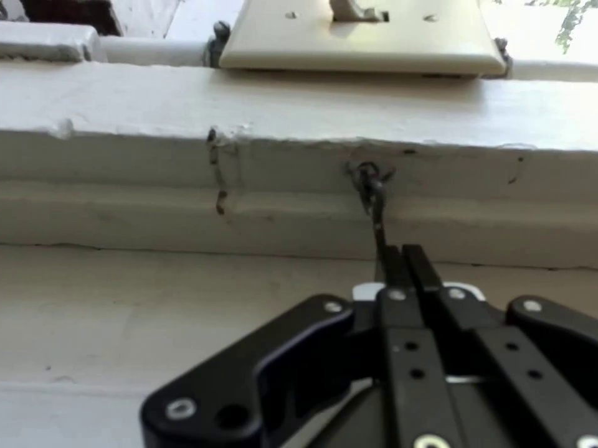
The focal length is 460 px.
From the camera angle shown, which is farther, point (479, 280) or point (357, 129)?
point (479, 280)

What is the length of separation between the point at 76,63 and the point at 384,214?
0.142 meters

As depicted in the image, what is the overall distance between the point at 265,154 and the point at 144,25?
0.131 metres

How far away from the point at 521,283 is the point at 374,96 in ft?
0.343

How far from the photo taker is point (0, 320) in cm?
18.9

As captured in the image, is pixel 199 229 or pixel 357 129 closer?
pixel 357 129

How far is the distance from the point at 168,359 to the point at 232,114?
98mm

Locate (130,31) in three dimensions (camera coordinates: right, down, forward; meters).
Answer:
(-0.084, -0.097, 0.233)

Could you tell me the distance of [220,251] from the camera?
0.207 metres

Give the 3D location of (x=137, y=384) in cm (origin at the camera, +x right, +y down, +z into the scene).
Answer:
(-6.0, 6.0, 17.2)

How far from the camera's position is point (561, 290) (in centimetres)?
19.6

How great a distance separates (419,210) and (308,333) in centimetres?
9.4

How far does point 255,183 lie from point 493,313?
10.1 centimetres

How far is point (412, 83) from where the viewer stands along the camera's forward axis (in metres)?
0.187

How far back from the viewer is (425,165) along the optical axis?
17.2 centimetres

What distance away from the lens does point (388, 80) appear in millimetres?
188

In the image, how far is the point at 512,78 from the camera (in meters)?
0.203

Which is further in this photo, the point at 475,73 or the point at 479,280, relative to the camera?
the point at 479,280

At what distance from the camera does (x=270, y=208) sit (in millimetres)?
186

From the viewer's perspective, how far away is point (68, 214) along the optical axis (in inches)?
7.67

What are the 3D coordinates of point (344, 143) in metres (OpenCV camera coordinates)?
(0.017, -0.030, 0.168)
